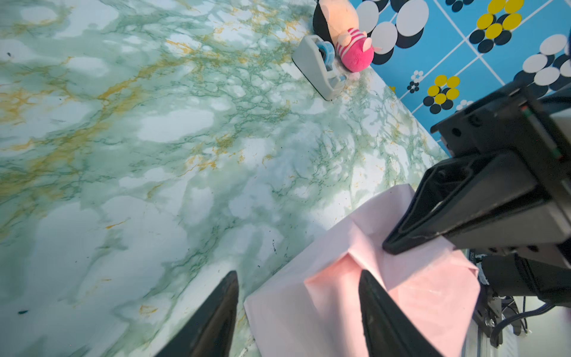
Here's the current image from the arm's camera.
Query: Horizontal alignment with the pink paper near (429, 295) requires moving which way, left or right?
Result: right
Query: How far in front of the tool tip does the pink paper sit along the tool axis, ignoring sideways offset, in inches?
Result: 0.3
